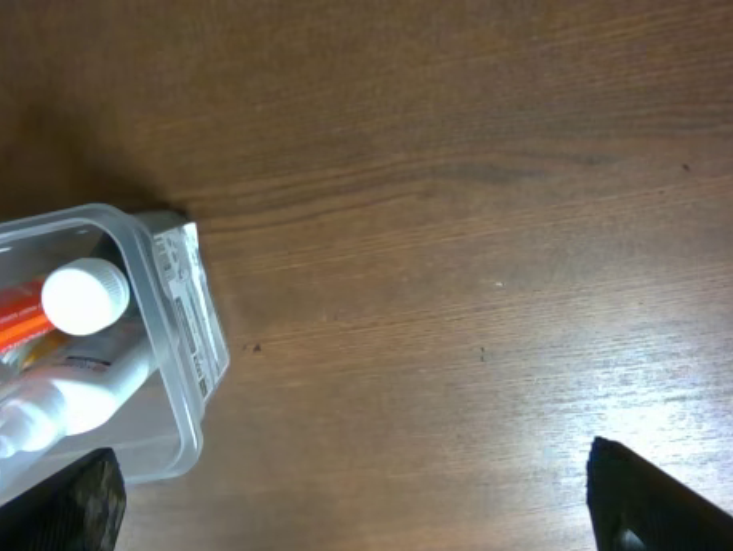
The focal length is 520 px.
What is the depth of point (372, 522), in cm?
36.1
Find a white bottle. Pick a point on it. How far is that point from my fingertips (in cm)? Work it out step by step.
Where the fingertips would meet: pixel (333, 477), depth ≈ 9.5 cm
White bottle: pixel (77, 386), depth ≈ 24.0 cm
Forward = object depth − fingertip depth = 24.0 − 9.5 = 14.5 cm
Right of the fingertips ≈ -11.9 cm
Down from the fingertips ≈ 1.2 cm
Straight-line distance = √(forward² + right² + down²) = √(14.5² + (-11.9)² + 1.2²) = 18.8 cm
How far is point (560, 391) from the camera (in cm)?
32.5
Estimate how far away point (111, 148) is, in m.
0.312
